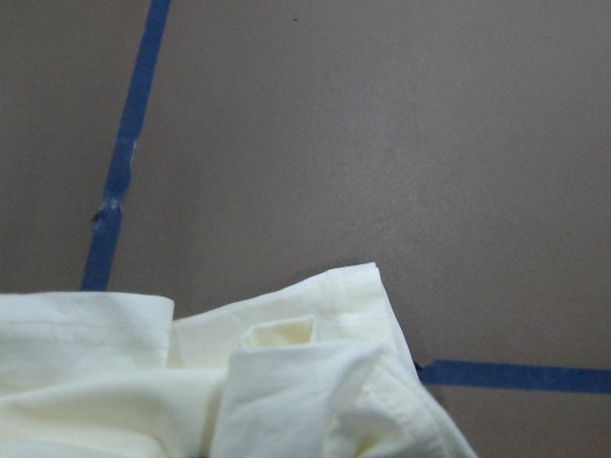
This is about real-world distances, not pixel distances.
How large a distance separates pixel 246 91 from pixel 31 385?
15.7cm

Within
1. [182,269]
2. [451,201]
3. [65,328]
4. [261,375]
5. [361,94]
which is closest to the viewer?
[261,375]

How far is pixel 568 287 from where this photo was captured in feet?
0.655

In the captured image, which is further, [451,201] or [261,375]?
[451,201]

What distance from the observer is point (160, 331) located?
0.544 ft

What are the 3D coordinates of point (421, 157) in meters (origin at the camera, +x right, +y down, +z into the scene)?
(0.057, -0.035, 0.219)

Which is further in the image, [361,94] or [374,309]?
[361,94]

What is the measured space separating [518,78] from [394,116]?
84 mm

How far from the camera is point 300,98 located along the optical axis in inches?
8.87

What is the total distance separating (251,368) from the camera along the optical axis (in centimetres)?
13.2

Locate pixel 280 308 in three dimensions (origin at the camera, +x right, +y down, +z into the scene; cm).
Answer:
(-1.0, 3.2, 17.5)

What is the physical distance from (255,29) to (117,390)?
0.633 ft

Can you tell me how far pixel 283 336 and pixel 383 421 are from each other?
0.047 m

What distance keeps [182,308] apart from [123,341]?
2.4 cm

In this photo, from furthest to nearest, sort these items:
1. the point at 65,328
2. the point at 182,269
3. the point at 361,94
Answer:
the point at 361,94 → the point at 182,269 → the point at 65,328

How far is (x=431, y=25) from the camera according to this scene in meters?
0.261

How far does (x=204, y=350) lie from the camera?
6.53 inches

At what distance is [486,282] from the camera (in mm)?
194

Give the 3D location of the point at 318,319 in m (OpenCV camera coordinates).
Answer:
(0.005, 0.036, 0.173)

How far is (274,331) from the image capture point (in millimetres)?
169

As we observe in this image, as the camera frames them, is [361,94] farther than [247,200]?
Yes

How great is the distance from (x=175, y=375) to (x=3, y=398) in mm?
55

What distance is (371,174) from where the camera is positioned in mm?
212
